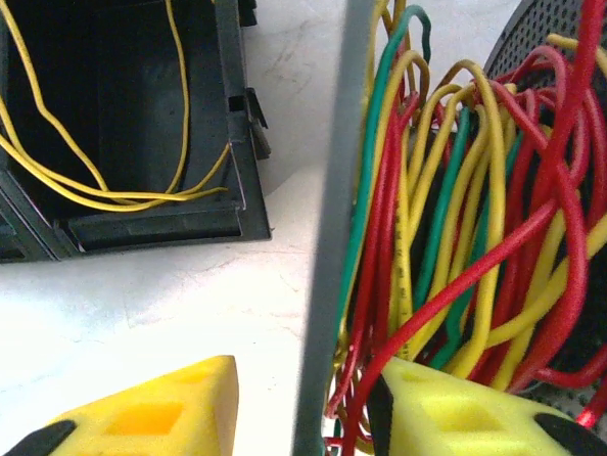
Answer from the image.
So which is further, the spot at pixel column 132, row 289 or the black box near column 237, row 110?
The spot at pixel column 132, row 289.

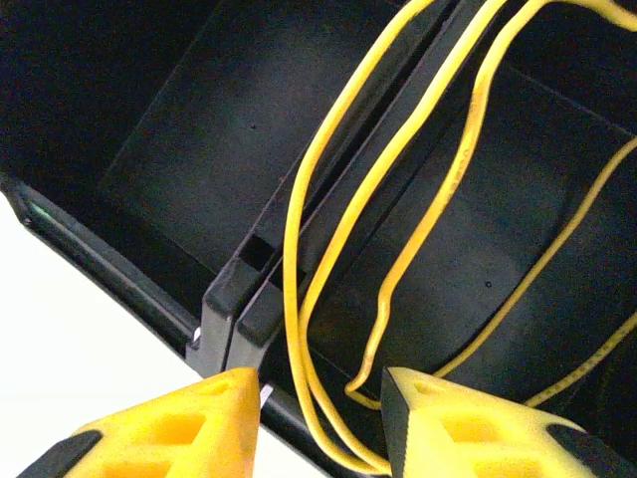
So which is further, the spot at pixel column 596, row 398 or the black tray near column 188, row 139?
The black tray near column 188, row 139.

